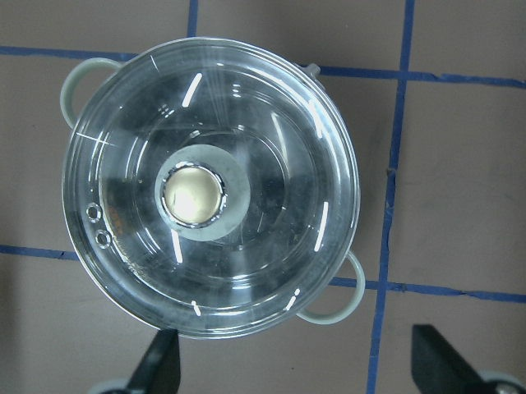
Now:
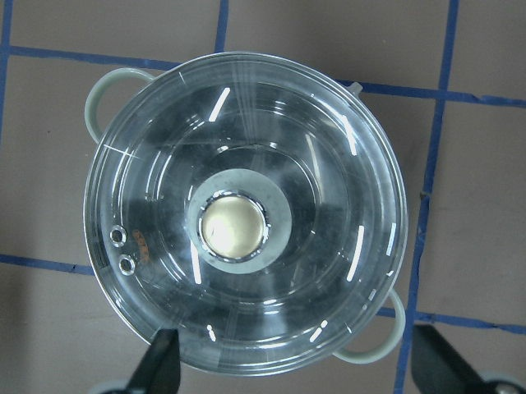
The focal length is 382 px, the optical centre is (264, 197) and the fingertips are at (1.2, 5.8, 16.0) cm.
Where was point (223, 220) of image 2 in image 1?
[183, 189]
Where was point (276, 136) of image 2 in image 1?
[245, 119]
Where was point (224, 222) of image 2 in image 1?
[184, 191]
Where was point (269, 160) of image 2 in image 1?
[239, 142]
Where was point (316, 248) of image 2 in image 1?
[287, 223]
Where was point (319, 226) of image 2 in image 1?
[288, 201]
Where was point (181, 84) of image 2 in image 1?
[148, 71]
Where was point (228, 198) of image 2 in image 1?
[188, 169]
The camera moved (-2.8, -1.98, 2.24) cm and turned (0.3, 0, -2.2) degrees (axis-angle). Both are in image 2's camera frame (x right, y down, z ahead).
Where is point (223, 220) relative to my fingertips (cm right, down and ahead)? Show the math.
Same point in image 1: (183, 189)
Lens distortion: small
With the camera's turn undone = (183, 189) rotated by (-0.3, 0, 2.2) degrees = (183, 188)
Shift in x = 183 − 223 = -40 px
Pixels from centre = 183 − 264 = -81 px
Depth = (focal length × move right − pixels from centre × move ahead) ÷ shift = (382 × (-2.8) − (-81) × 2.24) ÷ (-40) = (-1069.6 − (-181.44)) ÷ (-40) = -888.16 ÷ (-40) = 22.2 cm
Right of the camera = (x − centre x) × depth ÷ focal length = (223 − 264) × 22.2 ÷ 382 = -2.4 cm
Down from the camera = (y − centre y) × depth ÷ focal length = (220 − 197) × 22.2 ÷ 382 = 1.3 cm
From the fingertips = (right, down, depth) − fingertips = (-2.4, 1.3, 22.2) − (1.2, 5.8, 16.0) = (-3.6, -4.5, 6.2) cm
Between the fingers? no
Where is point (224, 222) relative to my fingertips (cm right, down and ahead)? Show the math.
Same point in image 1: (184, 191)
Lens distortion: small
With the camera's turn undone = (184, 191) rotated by (-0.3, 0, 2.2) degrees = (184, 190)
Shift in x = 184 − 224 = -40 px
Pixels from centre = 184 − 264 = -80 px
Depth = (focal length × move right − pixels from centre × move ahead) ÷ shift = (382 × (-2.8) − (-80) × 2.24) ÷ (-40) = (-1069.6 − (-179.2)) ÷ (-40) = -890.4 ÷ (-40) = 22.3 cm
Right of the camera = (x − centre x) × depth ÷ focal length = (224 − 264) × 22.3 ÷ 382 = -2.3 cm
Down from the camera = (y − centre y) × depth ÷ focal length = (222 − 197) × 22.3 ÷ 382 = 1.5 cm
From the fingertips = (right, down, depth) − fingertips = (-2.3, 1.5, 22.3) − (1.2, 5.8, 16.0) = (-3.5, -4.3, 6.3) cm
Between the fingers? no
